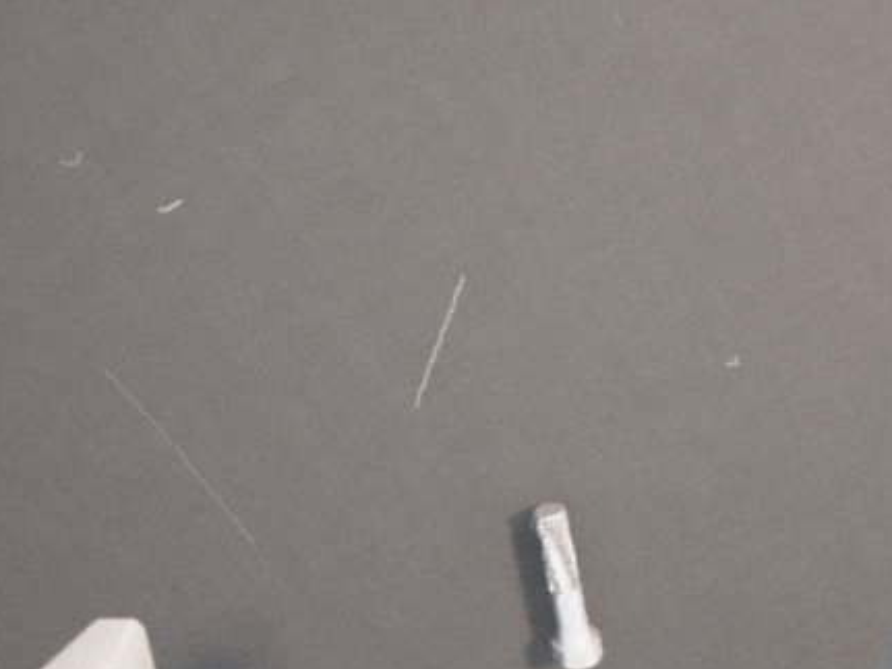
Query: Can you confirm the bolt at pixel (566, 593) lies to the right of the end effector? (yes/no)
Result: Yes
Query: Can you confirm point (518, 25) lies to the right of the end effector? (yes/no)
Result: Yes
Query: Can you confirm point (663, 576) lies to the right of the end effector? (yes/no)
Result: Yes
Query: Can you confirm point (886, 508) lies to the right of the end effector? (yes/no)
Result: Yes
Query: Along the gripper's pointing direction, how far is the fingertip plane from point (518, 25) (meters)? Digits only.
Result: 0.149
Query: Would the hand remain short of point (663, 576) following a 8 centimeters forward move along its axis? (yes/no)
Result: Yes
